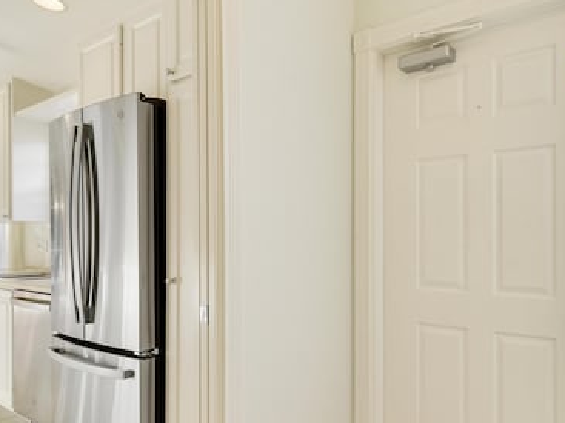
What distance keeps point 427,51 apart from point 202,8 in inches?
37.0

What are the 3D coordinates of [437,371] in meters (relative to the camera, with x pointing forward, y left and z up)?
(1.90, -0.70, -0.72)

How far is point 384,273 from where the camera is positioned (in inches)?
83.2

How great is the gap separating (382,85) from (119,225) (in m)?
1.38

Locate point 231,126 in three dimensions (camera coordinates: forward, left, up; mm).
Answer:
(1630, 167, 288)

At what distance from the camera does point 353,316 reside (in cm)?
213

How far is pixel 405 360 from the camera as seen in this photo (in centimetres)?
201

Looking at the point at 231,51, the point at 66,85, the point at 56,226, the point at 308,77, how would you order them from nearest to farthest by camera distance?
1. the point at 231,51
2. the point at 308,77
3. the point at 56,226
4. the point at 66,85

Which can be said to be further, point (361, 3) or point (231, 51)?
point (361, 3)

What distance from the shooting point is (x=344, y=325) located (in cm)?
209

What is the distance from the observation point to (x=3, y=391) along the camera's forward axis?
318 centimetres

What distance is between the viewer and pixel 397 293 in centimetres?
206

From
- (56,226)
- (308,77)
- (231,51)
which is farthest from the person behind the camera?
(56,226)

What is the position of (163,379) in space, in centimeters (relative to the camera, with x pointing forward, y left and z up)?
(206, 53, -76)

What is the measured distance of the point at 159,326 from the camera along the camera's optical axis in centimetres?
206

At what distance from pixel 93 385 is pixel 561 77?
2.40m

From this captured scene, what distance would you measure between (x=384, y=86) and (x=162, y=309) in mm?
1470

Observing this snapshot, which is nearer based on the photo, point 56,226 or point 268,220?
point 268,220

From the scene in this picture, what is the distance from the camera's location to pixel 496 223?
5.79 feet

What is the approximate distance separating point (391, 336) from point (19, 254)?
4052 mm

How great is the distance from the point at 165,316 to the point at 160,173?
25.4 inches

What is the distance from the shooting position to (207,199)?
1.61 meters

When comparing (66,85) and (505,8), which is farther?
(66,85)
